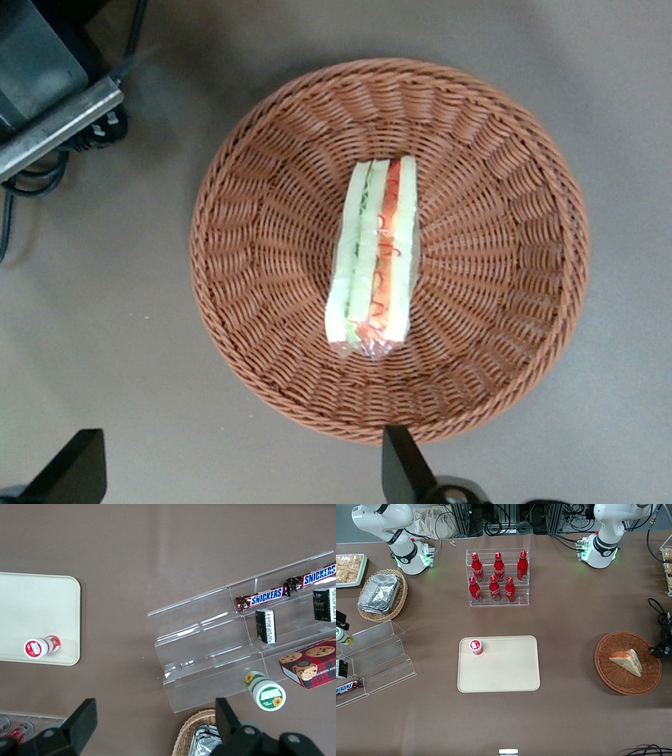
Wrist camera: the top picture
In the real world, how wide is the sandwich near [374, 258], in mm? 54 mm
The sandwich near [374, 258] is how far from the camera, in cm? 31.2 cm
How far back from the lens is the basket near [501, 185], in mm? 364 mm
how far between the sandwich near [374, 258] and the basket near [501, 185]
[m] 0.130 m
